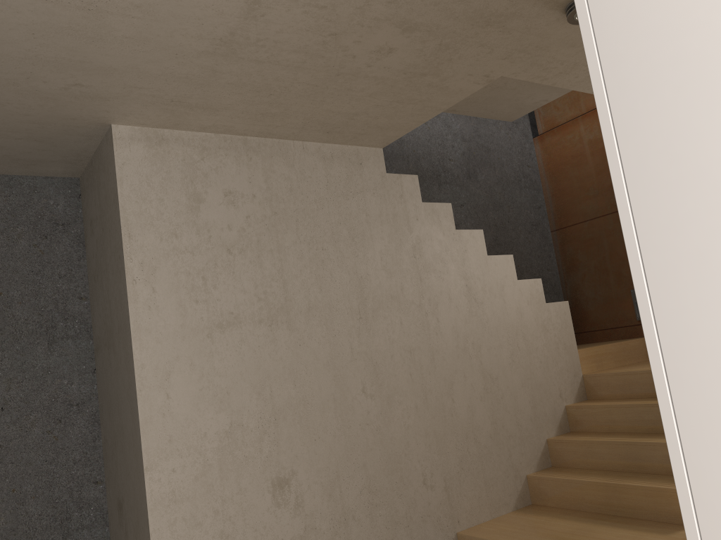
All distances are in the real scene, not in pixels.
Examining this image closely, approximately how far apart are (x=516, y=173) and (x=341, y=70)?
3392 mm

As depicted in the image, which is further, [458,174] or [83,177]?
[458,174]

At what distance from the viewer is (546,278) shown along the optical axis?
5.72 meters

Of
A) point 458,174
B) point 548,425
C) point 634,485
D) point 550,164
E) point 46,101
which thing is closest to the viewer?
point 46,101

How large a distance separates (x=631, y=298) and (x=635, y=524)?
7.83 ft

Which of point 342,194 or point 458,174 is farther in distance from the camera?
point 458,174

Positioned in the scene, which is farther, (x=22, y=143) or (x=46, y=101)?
(x=22, y=143)

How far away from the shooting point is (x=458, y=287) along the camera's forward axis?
13.1 feet

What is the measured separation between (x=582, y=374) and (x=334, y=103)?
273 centimetres

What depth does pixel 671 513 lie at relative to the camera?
321 centimetres

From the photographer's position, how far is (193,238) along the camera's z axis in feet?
10.1

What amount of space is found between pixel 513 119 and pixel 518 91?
0.54m

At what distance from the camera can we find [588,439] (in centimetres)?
394

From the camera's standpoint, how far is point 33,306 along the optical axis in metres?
3.33

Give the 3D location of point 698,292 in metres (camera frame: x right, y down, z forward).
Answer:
(0.45, 0.03, 0.83)

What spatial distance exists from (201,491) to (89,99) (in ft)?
5.92

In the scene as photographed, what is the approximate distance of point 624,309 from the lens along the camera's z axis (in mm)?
5299

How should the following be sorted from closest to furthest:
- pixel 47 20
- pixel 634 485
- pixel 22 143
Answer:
pixel 47 20, pixel 22 143, pixel 634 485

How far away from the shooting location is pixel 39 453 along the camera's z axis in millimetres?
3213

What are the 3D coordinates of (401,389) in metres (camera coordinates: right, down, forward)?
(0.24, 0.68, 3.58)

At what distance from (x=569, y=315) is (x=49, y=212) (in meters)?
3.48

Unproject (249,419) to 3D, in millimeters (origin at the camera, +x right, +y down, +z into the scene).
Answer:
(-540, 728, 3040)

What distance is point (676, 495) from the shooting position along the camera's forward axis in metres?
3.19
